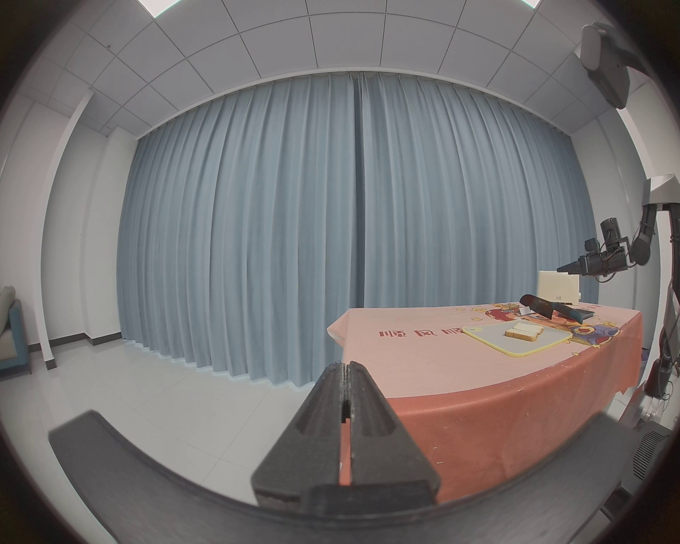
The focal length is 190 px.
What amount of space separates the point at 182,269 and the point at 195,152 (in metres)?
1.18

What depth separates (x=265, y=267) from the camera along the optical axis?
129.9 centimetres

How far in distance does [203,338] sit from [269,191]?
4.519ft

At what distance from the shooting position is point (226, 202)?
130.8cm

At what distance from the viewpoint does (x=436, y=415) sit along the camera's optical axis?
0.16 m

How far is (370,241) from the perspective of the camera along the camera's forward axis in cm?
121.3

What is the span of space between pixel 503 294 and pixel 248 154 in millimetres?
2419

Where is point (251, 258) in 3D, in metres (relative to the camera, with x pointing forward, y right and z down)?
(1.307, -0.658, -0.091)

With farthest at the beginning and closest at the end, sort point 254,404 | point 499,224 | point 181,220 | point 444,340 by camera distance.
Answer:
point 181,220, point 499,224, point 254,404, point 444,340

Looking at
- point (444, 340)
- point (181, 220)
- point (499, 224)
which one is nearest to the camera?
point (444, 340)

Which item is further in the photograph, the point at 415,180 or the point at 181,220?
the point at 181,220

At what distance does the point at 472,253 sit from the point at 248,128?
218.1 cm

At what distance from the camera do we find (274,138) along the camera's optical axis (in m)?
1.30

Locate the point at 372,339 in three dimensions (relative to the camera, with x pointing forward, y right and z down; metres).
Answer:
(0.407, 0.078, 0.160)

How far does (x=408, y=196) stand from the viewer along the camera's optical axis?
124.7 centimetres

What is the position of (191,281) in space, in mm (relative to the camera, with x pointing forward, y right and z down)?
(1321, -1278, 98)

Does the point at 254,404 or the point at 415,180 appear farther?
the point at 415,180

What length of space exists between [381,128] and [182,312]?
2337 mm

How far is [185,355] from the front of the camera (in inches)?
52.00

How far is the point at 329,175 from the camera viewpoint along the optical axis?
125.6cm

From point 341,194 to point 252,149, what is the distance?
0.93 meters

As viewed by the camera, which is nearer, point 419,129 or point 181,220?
point 419,129

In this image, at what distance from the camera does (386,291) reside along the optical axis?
1.23 m
